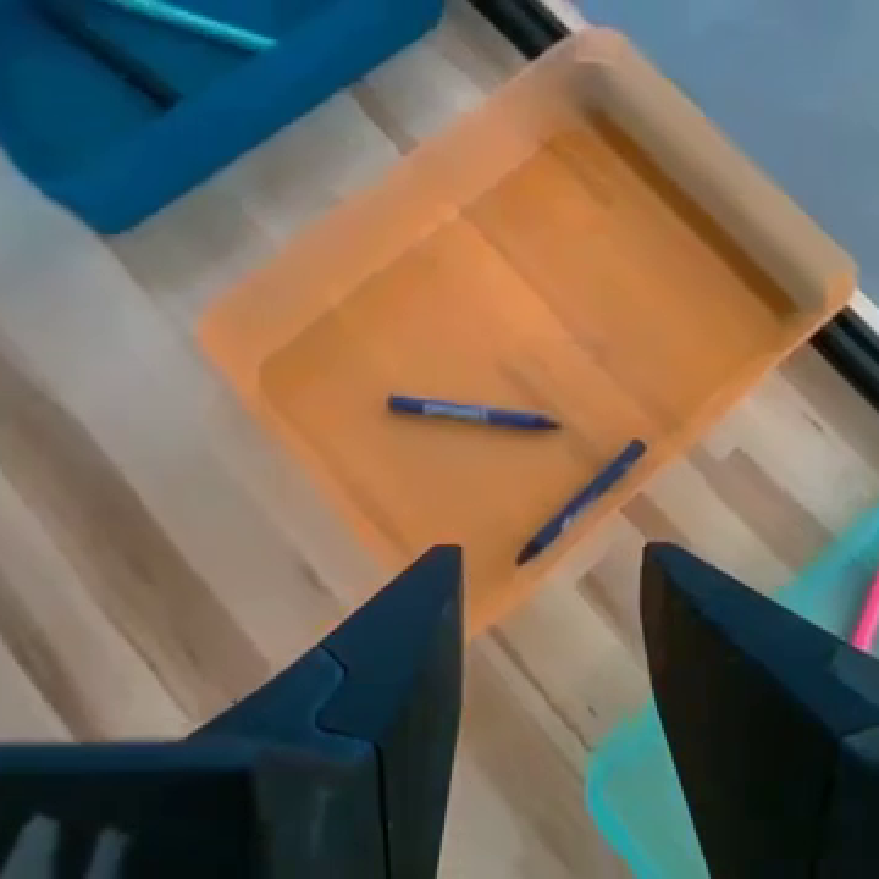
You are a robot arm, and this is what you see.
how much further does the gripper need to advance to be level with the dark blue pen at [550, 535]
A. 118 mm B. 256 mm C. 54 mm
B
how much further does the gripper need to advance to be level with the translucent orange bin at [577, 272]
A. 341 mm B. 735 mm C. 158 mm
A
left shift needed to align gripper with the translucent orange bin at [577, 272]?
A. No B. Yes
A
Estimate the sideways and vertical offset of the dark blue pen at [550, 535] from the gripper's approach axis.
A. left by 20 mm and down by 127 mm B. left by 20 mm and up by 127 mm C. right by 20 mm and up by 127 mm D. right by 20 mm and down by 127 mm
D
